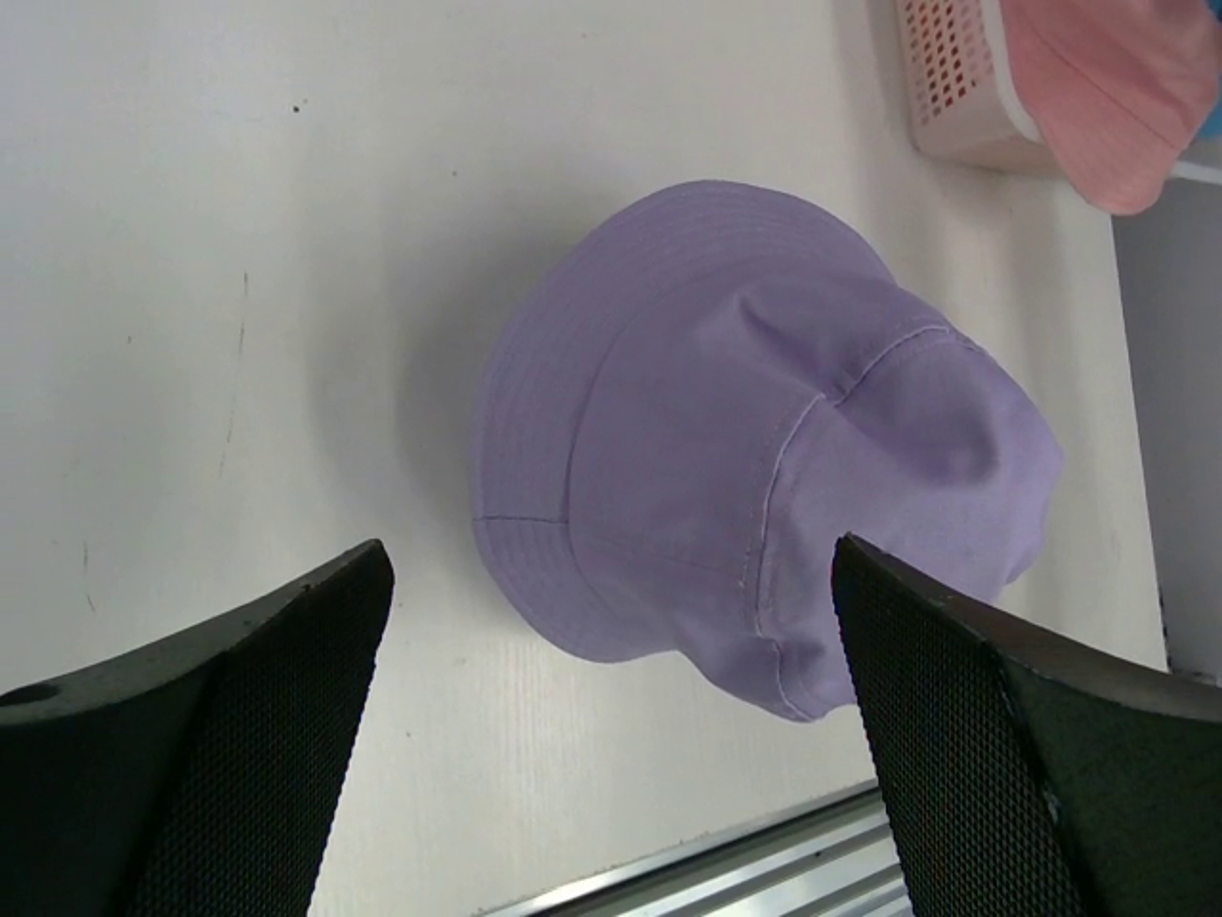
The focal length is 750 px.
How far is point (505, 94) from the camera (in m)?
0.429
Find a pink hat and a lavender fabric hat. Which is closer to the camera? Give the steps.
Pink hat: pixel (1114, 75), depth ≈ 49.1 cm
Lavender fabric hat: pixel (718, 396), depth ≈ 23.2 cm
Depths: 23.2 < 49.1
Closer to the camera: lavender fabric hat
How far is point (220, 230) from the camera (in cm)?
35.0
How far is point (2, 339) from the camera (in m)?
0.306
